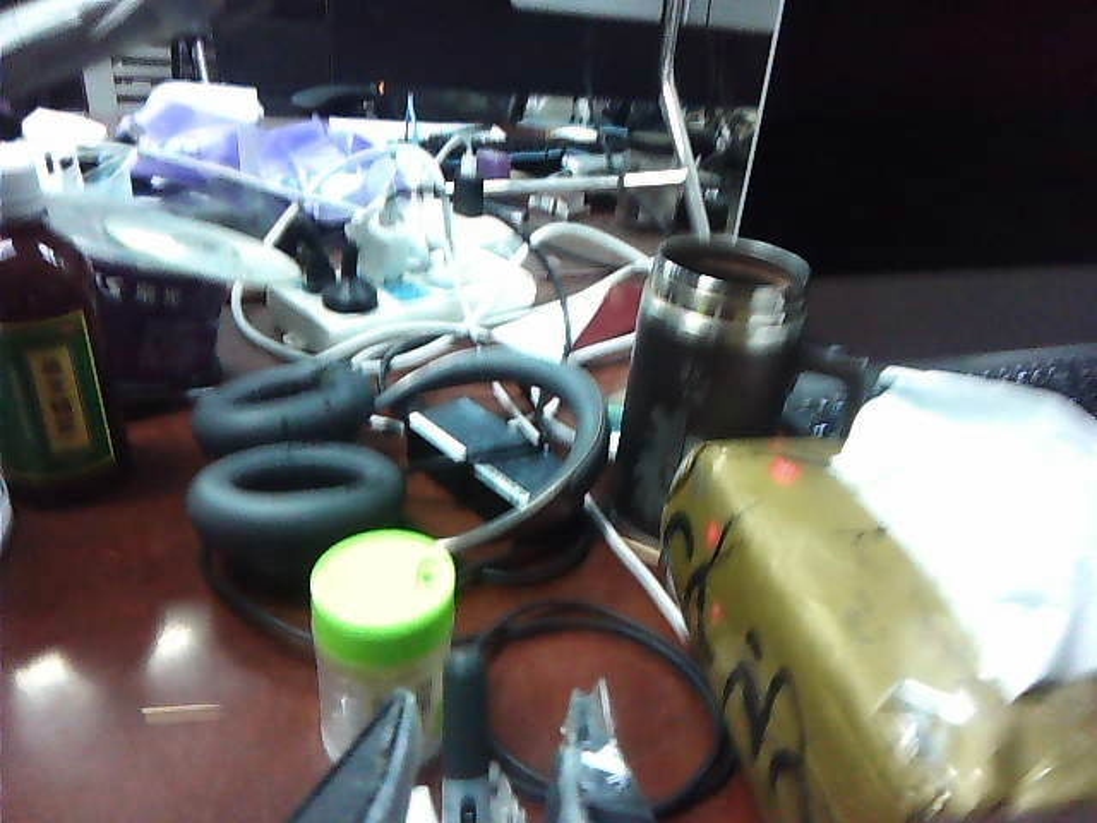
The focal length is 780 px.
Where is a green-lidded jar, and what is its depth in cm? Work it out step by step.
Pixel: (386, 643)
Edge pixels: (312, 642), (449, 647)
Span in pixels = √((449 - 312)² + (647 - 642)²) = 137 px
Real span ≈ 4.8 cm
Depth = focal length × real span / span in pixels = 780 × 4.8 / 137 = 27.3 cm
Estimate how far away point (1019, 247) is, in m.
0.496
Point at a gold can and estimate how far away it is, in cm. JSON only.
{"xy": [840, 636], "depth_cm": 26.4}
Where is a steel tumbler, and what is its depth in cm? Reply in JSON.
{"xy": [707, 386], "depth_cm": 37.6}
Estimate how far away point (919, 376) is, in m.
0.352
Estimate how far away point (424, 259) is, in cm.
65.6
